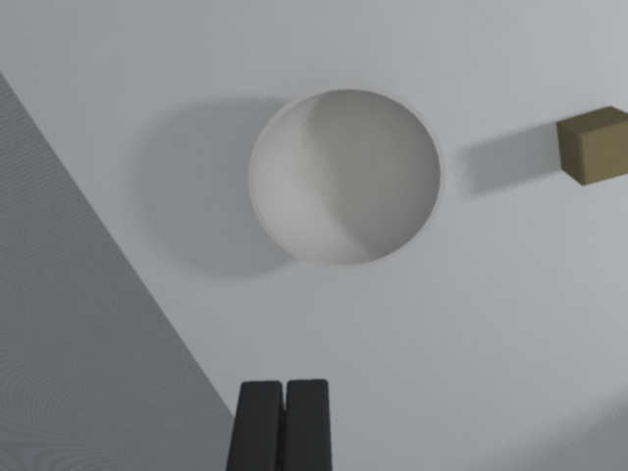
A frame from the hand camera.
Input: What's the camera depth reading for point x=610, y=104?
Output: Approx. 289 mm
Input: From this vantage point, how far off is the block near x=594, y=145?
Output: Approx. 269 mm
Input: Camera-to-point x=22, y=221 range?
Output: Approx. 1151 mm
Input: Based on this photo, what's the distance between point x=119, y=177 and the block near x=594, y=145?
Output: Approx. 276 mm
Input: Point x=502, y=42 closer than point x=103, y=264? Return a boolean.
Output: True
Input: Camera distance of point x=80, y=195?
Output: Approx. 1120 mm
Input: point x=119, y=177 vs point x=425, y=392, which is further away
Output: Point x=425, y=392
